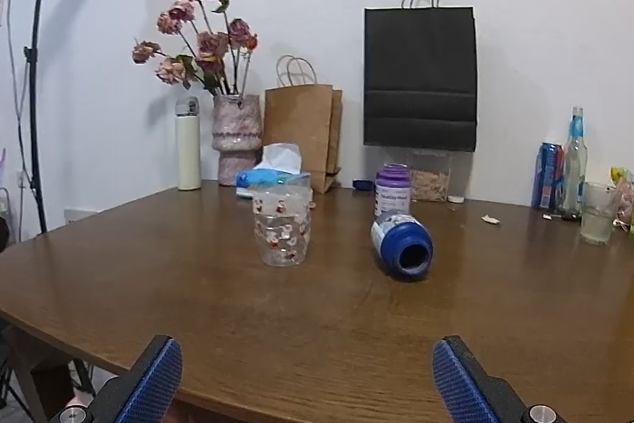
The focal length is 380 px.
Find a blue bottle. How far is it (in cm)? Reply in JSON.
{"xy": [403, 243], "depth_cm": 39.8}
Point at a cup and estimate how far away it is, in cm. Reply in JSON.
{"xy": [597, 196], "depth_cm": 53.2}
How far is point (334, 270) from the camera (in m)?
0.446
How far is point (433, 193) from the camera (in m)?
0.820
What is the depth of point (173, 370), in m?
0.102
